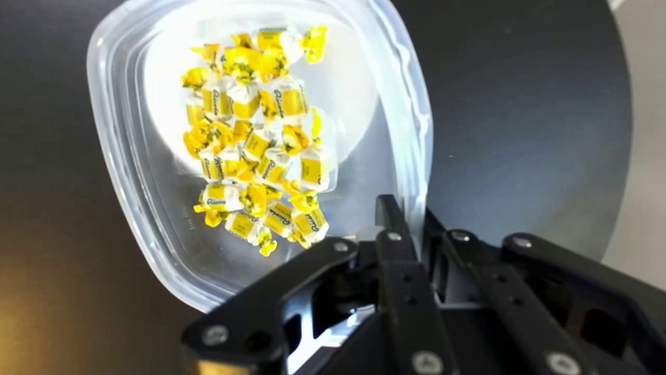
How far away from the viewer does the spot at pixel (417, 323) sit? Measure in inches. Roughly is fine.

3 in, roughly.

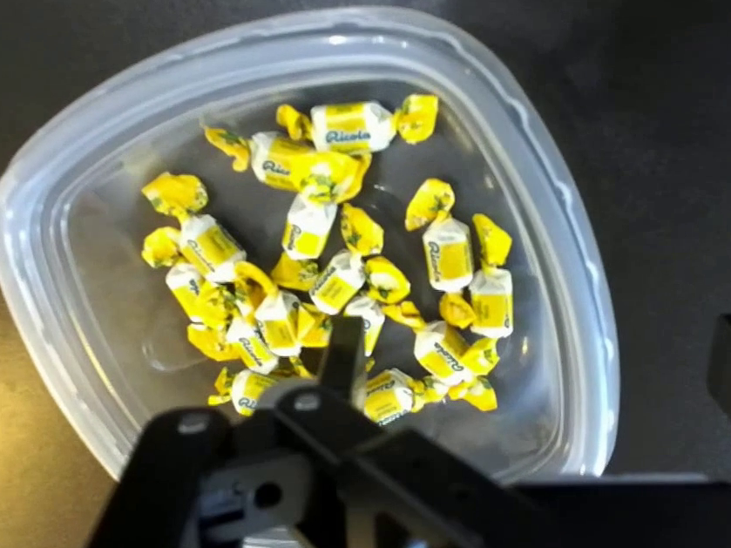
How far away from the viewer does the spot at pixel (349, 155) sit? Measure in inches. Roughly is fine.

8 in, roughly.

